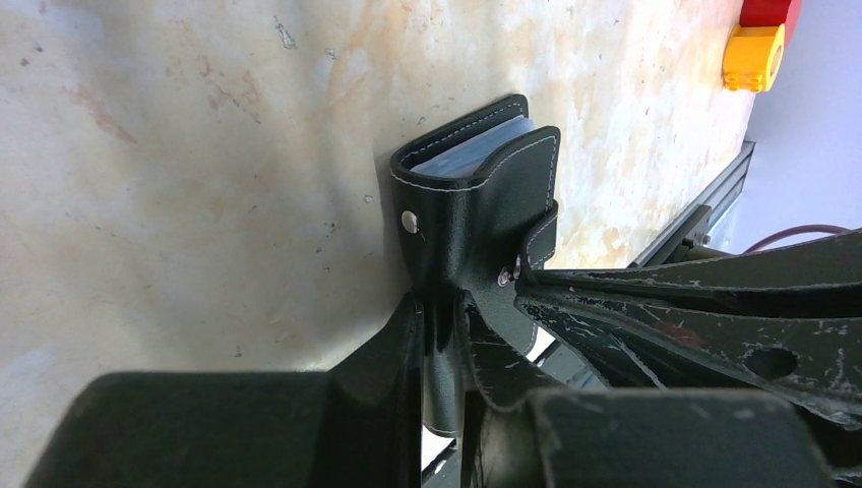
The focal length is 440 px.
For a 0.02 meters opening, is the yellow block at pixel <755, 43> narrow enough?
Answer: no
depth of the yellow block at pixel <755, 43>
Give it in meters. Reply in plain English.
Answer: Close to 0.345 meters.
